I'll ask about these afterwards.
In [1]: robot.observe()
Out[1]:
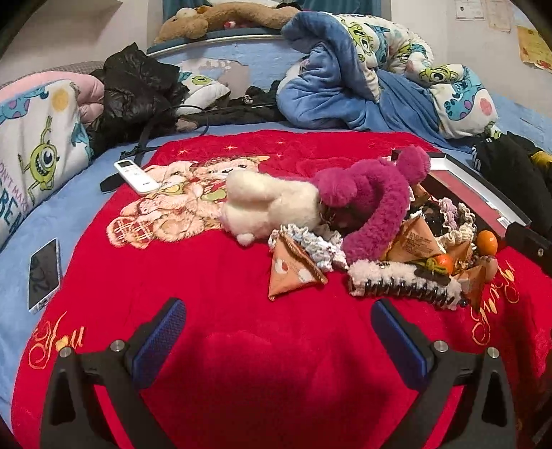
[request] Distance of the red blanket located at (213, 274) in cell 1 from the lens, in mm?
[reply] 200
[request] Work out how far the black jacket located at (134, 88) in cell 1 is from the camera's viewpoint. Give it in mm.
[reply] 600
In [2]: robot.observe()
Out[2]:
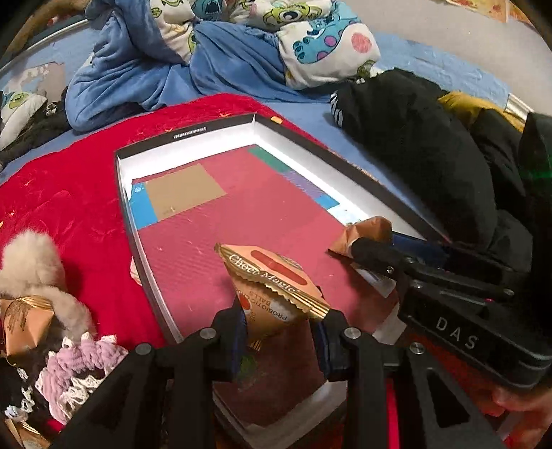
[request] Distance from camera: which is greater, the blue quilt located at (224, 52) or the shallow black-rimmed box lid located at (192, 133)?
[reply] blue quilt
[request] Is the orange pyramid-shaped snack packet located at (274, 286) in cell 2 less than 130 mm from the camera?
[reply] Yes.
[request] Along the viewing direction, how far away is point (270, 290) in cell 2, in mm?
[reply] 87
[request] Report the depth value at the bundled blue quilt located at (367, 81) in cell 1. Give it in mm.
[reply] 662
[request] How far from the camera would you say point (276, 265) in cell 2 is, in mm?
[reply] 98
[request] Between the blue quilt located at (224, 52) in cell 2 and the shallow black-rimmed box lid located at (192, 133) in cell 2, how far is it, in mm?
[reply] 486
